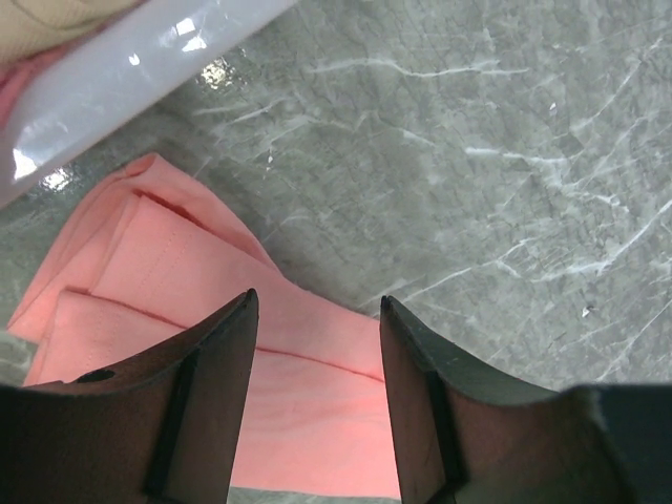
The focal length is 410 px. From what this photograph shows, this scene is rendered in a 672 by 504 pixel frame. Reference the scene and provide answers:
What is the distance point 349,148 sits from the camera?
0.210 metres

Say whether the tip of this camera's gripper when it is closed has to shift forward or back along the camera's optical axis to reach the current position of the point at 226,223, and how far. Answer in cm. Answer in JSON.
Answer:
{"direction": "forward", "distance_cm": 3.5}

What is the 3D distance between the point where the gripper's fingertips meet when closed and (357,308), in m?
0.102

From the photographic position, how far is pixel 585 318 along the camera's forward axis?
1.113 ft

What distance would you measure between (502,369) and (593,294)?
0.099 metres

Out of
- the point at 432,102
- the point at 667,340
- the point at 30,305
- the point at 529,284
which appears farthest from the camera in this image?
the point at 667,340

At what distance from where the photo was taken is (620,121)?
275mm

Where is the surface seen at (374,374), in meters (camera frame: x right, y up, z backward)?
(0.025, -0.075, -0.257)

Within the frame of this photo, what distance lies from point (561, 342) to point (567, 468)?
1.144 ft

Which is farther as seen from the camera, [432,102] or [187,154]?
[432,102]

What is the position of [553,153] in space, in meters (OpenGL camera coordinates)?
(0.142, 0.065, -0.263)

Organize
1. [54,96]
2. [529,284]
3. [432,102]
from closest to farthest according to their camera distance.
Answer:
1. [54,96]
2. [432,102]
3. [529,284]

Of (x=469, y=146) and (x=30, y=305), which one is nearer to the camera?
(x=30, y=305)

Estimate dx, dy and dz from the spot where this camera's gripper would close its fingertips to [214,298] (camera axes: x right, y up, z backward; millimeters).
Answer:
(-51, -3, -46)

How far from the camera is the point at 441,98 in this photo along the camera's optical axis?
220mm

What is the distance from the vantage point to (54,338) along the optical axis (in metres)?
0.175

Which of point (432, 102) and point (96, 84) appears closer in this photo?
point (96, 84)

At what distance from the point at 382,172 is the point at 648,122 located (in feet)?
0.692

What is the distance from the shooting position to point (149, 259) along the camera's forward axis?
0.579ft

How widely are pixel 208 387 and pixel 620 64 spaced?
307 millimetres

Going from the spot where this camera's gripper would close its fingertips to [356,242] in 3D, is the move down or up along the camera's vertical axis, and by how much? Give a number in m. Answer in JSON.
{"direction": "up", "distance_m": 0.025}

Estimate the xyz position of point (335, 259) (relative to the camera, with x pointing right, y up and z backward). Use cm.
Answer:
(0.1, -0.3, -23.0)

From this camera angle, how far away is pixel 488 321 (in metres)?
0.296

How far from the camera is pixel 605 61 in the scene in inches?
9.95

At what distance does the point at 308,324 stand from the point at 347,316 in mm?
22

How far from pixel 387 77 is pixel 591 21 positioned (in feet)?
0.451

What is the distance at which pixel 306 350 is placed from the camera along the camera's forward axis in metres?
0.228
